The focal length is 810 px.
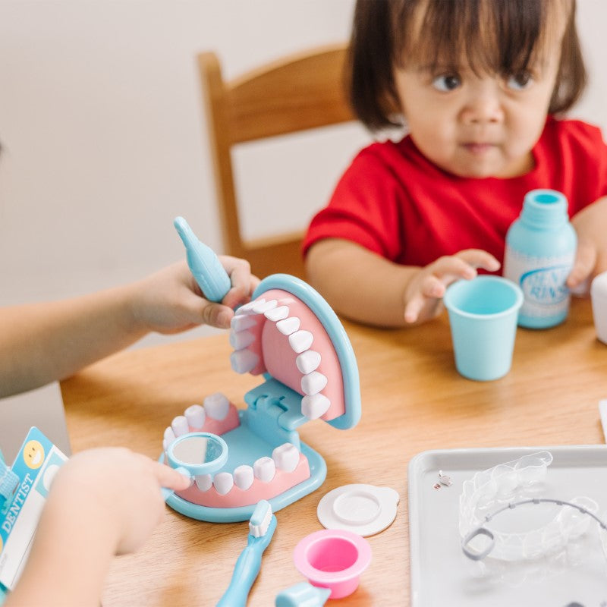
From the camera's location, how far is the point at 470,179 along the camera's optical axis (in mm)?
1044

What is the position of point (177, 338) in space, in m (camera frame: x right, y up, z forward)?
(-0.24, -0.07, 1.54)

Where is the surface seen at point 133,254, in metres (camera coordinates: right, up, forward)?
(-0.46, 0.13, 2.21)

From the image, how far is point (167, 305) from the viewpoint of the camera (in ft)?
2.55

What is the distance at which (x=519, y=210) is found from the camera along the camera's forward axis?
3.43 ft

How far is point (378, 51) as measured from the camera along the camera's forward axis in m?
1.00

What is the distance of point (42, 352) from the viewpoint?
0.83m

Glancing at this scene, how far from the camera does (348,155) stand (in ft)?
7.29

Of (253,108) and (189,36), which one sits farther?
(189,36)

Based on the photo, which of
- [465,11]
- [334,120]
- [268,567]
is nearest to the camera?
[268,567]

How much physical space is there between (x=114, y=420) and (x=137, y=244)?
1.50 m

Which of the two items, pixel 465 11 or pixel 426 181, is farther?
pixel 426 181

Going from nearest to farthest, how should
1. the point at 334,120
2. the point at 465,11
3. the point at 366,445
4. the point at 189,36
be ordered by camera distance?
1. the point at 366,445
2. the point at 465,11
3. the point at 334,120
4. the point at 189,36

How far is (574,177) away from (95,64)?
4.20 ft

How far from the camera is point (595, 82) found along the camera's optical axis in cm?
222

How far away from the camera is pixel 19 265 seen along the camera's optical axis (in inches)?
84.8

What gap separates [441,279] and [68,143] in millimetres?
1455

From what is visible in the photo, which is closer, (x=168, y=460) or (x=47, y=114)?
(x=168, y=460)

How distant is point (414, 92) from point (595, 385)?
1.36ft

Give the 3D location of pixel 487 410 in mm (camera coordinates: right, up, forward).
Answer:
(166, -96, 729)

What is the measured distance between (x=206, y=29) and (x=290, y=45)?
0.21m

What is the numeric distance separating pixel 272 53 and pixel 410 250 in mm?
1110

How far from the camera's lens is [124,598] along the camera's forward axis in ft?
1.86
